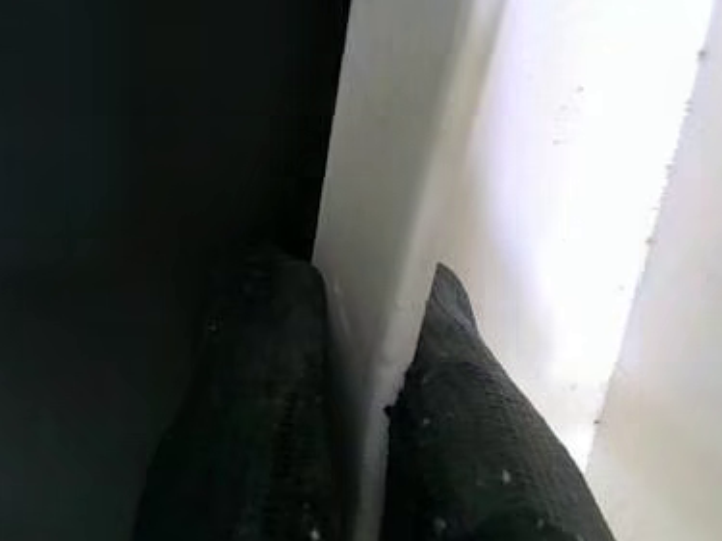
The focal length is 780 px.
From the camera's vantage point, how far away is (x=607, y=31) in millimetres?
117

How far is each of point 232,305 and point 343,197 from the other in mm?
16

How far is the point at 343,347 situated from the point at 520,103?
0.056m

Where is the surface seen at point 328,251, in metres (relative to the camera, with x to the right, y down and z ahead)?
(-0.003, -0.002, 0.083)

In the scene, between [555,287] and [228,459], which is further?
[555,287]

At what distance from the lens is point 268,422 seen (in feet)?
0.205

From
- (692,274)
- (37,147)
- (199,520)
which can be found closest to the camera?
(199,520)

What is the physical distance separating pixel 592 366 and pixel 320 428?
3.35 inches

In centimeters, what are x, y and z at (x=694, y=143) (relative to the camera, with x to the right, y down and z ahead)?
(5.2, -2.0, 12.8)

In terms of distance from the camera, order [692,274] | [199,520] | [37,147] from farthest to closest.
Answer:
[692,274] → [37,147] → [199,520]

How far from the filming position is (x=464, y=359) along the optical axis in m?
0.069

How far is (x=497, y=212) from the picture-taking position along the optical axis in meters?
0.119

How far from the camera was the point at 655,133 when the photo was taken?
0.127 meters

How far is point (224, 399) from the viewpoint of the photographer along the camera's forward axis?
2.53 inches

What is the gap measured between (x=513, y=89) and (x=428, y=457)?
0.065 m

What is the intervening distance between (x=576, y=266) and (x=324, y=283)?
0.205 feet

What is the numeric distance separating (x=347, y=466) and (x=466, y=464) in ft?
0.045

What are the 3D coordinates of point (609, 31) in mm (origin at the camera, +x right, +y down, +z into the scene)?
(36, -35, 117)

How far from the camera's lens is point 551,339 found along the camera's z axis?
0.133 metres

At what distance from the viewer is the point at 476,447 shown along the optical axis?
64 mm

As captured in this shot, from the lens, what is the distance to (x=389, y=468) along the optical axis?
0.068 m

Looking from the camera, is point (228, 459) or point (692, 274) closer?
point (228, 459)
